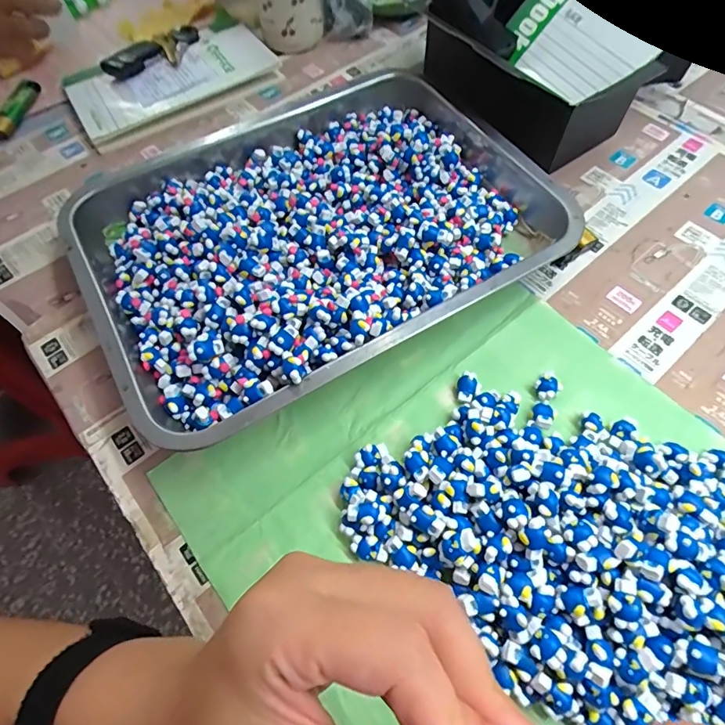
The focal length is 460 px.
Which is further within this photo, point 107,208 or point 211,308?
point 107,208

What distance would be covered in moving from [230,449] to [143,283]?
0.140m

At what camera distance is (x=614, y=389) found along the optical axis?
0.319 meters

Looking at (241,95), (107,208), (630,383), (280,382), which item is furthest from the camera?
(241,95)

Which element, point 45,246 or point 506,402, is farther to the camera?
point 45,246

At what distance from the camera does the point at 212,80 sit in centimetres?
44.1

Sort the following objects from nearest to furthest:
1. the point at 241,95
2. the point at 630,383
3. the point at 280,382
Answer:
1. the point at 280,382
2. the point at 630,383
3. the point at 241,95

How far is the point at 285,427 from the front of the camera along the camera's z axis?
0.313 meters

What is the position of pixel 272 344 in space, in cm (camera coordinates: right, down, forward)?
(-5.6, -1.1, 28.4)

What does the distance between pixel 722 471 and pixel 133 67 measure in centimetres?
59.1

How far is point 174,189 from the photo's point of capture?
38.2cm

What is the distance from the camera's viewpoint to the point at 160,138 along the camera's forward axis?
440 mm

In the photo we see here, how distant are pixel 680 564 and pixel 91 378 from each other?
1.283 feet

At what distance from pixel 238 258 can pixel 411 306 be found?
0.130 metres

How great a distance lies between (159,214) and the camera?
36.6 centimetres

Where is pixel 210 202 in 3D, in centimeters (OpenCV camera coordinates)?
(-11.8, -12.4, 35.5)

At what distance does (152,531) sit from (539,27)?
533 mm

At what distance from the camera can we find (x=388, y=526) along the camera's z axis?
0.268 meters

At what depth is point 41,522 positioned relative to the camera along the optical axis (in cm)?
108.1

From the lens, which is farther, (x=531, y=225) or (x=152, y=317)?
(x=531, y=225)

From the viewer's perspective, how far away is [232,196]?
14.60 inches

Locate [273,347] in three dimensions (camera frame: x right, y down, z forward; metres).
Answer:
(-0.055, -0.009, 0.283)

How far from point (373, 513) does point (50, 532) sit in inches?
44.70
